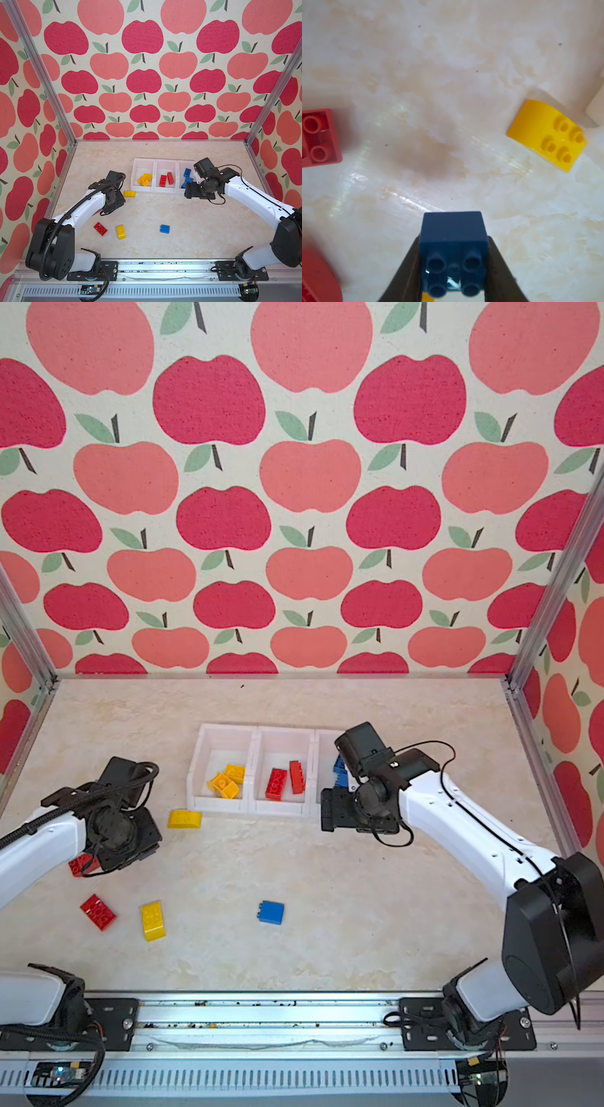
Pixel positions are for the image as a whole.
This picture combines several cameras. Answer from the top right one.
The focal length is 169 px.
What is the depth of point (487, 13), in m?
0.119
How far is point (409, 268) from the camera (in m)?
0.070
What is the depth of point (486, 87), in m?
0.130
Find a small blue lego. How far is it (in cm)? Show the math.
Pixel: (453, 235)
Edge pixels: (420, 255), (488, 253)
Size in the image = √((488 − 420)² + (255 − 253)²) = 68 px
True size ≈ 3.1 cm
Distance = focal length × true size ÷ size in the image = 169 × 3.1 ÷ 68 = 7.7 cm
